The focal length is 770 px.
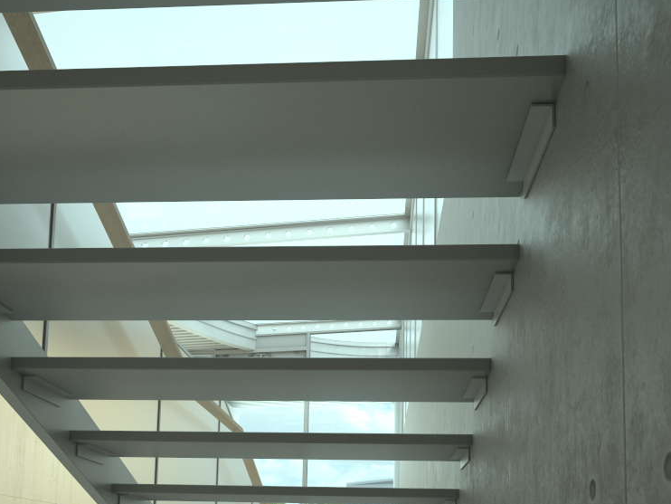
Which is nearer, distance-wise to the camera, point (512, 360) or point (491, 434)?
point (512, 360)

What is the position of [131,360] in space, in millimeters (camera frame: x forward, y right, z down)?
(2415, -643, 332)

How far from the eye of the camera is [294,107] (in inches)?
65.6

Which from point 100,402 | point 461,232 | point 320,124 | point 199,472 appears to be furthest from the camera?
point 199,472

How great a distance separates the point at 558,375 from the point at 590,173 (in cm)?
36

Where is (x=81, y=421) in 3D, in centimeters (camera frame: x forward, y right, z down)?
(296, -100, 65)

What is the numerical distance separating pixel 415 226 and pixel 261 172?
809cm

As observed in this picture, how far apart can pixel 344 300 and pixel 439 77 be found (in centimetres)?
83

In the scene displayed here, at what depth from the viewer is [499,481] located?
205 centimetres

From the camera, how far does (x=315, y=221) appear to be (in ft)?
37.6

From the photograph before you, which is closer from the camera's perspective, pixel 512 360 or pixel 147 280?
pixel 512 360

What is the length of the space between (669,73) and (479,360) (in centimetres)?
146

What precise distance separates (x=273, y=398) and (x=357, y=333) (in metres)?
13.5

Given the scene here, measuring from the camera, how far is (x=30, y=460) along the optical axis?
9.16 m

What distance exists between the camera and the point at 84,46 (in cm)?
760

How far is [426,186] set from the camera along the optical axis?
1.96m

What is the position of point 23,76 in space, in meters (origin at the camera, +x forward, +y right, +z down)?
(1.63, -0.61, -0.32)

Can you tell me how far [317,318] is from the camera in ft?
7.89

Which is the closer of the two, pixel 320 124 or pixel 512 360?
pixel 320 124

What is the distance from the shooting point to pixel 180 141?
5.88ft

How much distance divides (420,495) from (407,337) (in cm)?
919

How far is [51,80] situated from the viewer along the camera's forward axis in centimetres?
162

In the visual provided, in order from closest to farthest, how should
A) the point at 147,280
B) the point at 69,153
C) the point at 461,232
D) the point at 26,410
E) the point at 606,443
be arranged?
the point at 606,443, the point at 69,153, the point at 147,280, the point at 26,410, the point at 461,232
